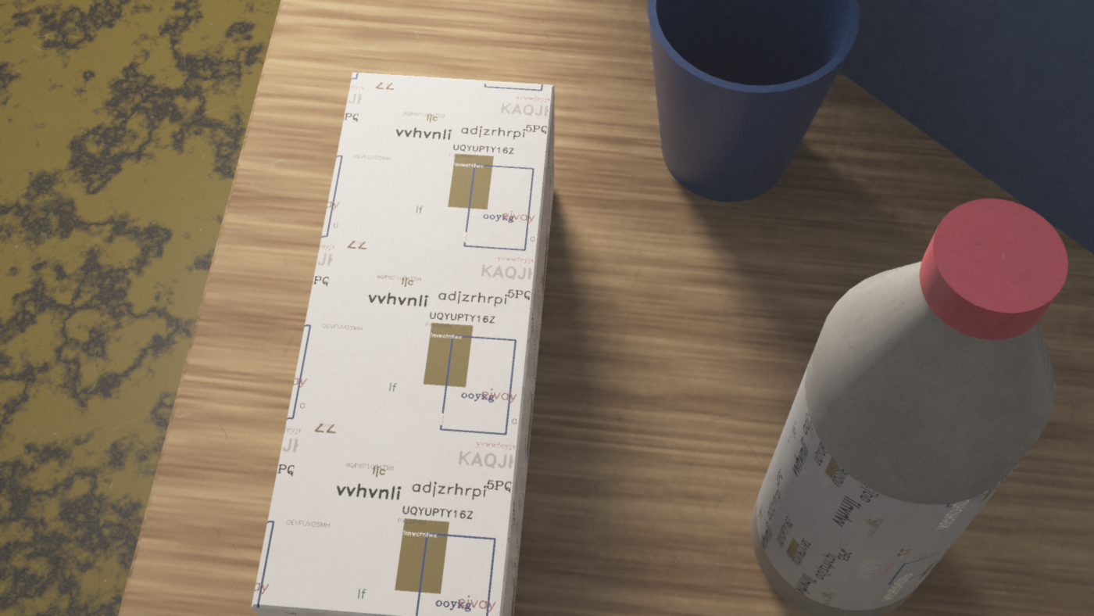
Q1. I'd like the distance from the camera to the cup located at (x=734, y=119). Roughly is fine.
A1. 476 mm

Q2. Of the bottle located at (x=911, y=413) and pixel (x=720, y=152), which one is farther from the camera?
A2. pixel (x=720, y=152)

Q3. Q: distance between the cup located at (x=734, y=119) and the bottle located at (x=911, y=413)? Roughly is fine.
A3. 174 mm

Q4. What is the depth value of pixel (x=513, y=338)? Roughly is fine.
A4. 434 mm

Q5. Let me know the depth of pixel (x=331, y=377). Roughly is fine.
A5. 427 mm

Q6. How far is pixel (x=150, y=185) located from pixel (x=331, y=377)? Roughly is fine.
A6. 902 mm

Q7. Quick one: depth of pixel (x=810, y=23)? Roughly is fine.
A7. 506 mm

